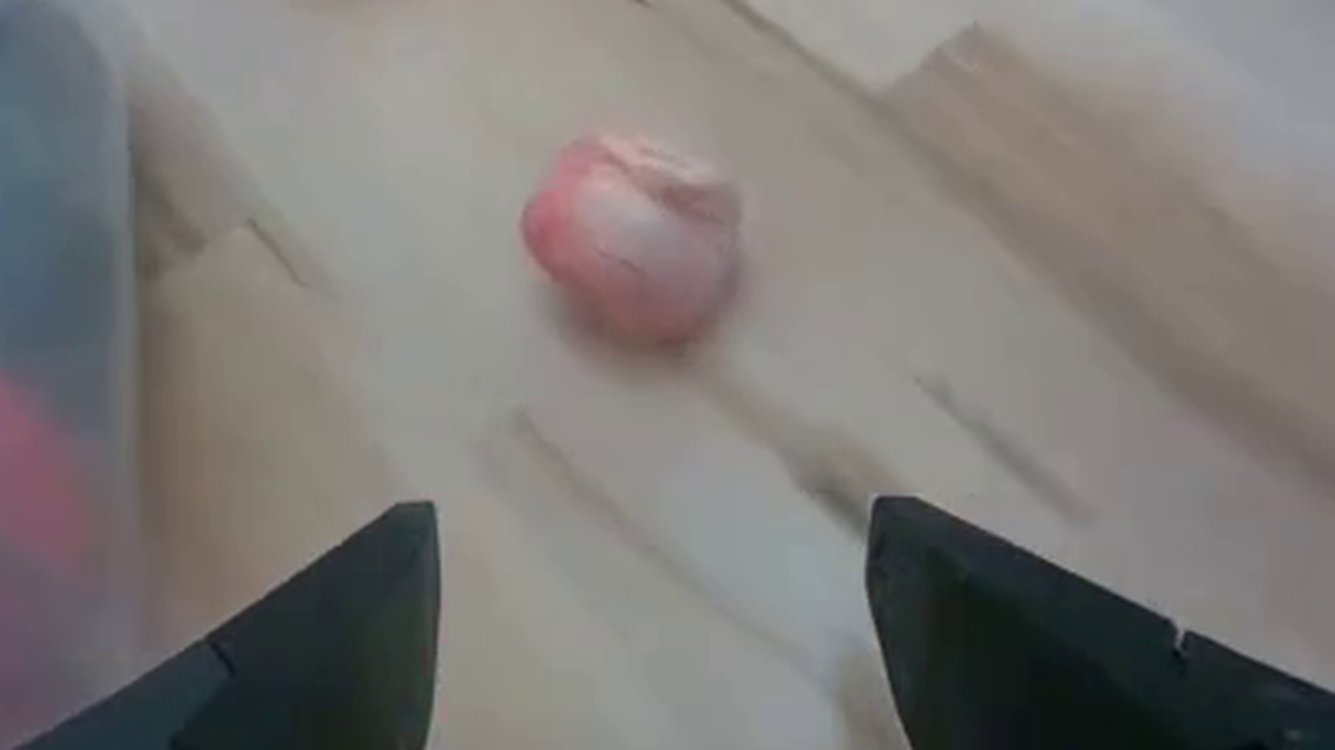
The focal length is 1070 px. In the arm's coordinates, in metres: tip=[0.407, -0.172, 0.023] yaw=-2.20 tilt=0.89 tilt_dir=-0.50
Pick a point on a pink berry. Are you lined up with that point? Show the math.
Pink berry: at (636, 205)
Where the gripper would land if lowered straight down: (677, 630)
Gap right in the image ≈ -0.002 m
Gap up in the image ≈ 0.052 m
Image right, in the arm's axes = (cos(yaw), sin(yaw)) = (cos(-2.20), sin(-2.20)) = (-0.589, -0.808)
Image up, in the arm's axes = (-sin(yaw), cos(yaw)) = (0.808, -0.589)
Move = gap right × image right + gap up × image up = -0.002 × (-0.589, -0.808) + 0.052 × (0.808, -0.589) = (0.043, -0.029) m
New position = tip + move = (0.407, -0.172) + (0.043, -0.029) = (0.450, -0.201) m
Length of the move = √(0.043² + (-0.029)²) = 0.052 m
Lined up (within 0.02 m)? 0.052 ≥ 0.02, so no
